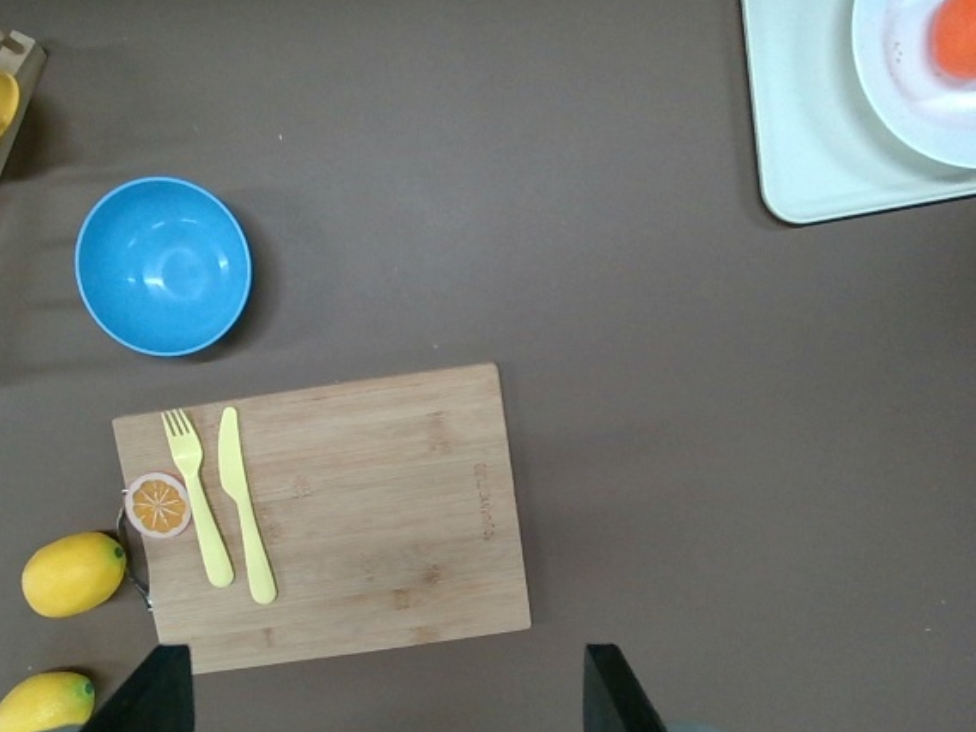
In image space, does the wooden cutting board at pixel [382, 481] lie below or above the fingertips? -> Above
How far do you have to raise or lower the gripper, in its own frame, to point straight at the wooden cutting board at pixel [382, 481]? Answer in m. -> Down by 0.036 m
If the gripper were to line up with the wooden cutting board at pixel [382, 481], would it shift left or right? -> Left
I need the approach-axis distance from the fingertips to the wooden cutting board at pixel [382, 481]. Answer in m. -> Around 0.401 m
